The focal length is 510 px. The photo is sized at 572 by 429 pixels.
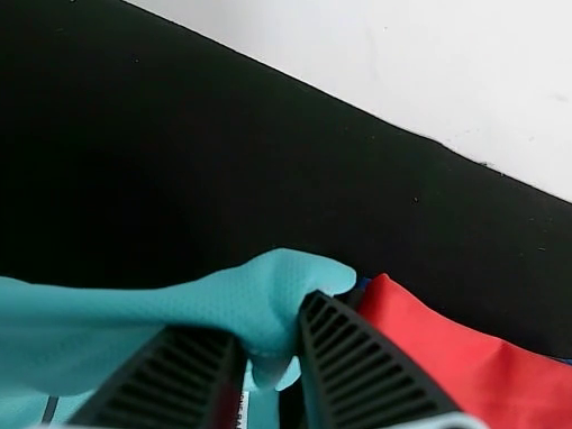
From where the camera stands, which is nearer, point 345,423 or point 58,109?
point 345,423

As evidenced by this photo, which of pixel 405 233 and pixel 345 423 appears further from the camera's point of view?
pixel 405 233

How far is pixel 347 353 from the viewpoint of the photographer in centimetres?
10.2

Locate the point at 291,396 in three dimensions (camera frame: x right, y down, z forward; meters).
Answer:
(0.003, 0.093, 0.263)

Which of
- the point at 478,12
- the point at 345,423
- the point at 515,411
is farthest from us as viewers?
the point at 478,12

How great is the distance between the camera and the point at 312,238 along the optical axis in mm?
336

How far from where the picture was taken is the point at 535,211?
385 mm

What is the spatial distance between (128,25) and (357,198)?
205mm

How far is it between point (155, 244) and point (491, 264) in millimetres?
230

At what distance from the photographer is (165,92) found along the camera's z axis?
0.351 m

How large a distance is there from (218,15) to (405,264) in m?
0.229

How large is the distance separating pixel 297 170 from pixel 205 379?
0.262 metres

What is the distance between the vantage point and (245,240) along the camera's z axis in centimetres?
32.5

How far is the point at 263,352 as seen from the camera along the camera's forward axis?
119 millimetres

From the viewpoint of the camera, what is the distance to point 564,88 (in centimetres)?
37.3

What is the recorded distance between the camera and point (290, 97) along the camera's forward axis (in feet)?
1.225

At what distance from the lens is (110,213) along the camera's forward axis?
1.023 ft

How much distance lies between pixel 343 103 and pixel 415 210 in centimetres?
9.7

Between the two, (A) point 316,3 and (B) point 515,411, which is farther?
(A) point 316,3

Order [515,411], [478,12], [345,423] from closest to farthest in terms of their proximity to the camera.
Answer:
[345,423], [515,411], [478,12]

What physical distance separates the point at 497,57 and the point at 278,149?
0.576ft

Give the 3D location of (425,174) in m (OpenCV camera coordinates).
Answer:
(0.103, -0.030, 0.375)

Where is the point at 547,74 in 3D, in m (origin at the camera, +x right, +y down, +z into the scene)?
(0.192, -0.103, 0.369)
